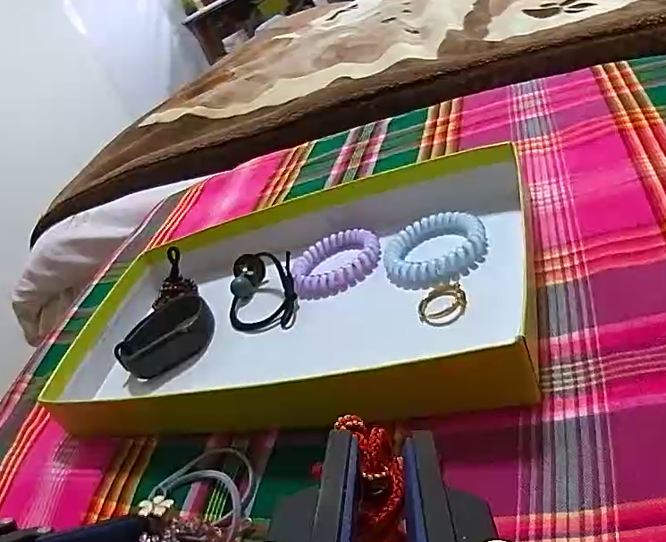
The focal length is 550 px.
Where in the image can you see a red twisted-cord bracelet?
(375, 480)

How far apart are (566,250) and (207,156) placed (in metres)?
0.58

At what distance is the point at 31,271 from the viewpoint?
0.84m

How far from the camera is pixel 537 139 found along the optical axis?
1.125ft

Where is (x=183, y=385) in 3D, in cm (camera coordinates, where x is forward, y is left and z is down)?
(29.2, 8.3, 6.2)

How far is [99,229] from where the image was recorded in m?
0.77

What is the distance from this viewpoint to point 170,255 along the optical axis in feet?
1.17

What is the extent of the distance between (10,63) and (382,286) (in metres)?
1.84

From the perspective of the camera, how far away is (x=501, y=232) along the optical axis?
10.82 inches

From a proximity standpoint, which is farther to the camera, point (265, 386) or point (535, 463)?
point (265, 386)

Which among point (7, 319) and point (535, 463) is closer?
point (535, 463)

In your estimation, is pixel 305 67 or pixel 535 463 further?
pixel 305 67

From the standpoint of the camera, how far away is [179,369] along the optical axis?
1.003ft

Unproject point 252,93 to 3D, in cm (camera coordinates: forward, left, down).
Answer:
(97.4, 15.1, -32.7)

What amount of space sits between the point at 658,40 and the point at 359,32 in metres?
0.78

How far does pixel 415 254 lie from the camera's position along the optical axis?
0.29 m

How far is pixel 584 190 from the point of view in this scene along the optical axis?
276 mm

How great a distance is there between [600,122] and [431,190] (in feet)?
0.42
